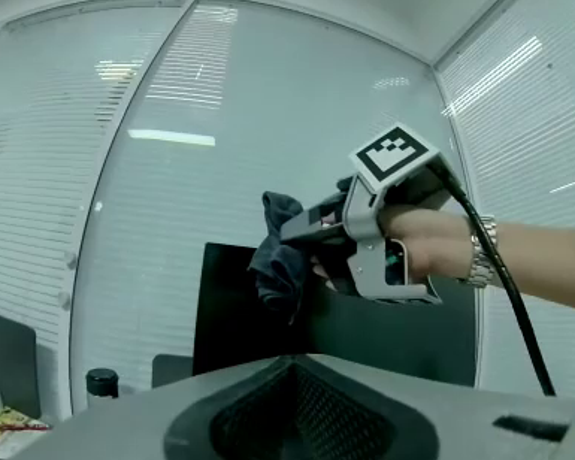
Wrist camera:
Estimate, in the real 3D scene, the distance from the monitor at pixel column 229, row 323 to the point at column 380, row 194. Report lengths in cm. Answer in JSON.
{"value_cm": 26.5}

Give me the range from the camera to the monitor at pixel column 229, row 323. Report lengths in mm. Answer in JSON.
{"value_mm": 307}

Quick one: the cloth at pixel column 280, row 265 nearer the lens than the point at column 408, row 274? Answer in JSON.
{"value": false}

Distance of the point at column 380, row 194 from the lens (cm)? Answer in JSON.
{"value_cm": 17.7}

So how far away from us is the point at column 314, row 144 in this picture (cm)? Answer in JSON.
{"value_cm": 66.8}

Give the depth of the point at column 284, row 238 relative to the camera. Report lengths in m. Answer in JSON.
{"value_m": 0.265}

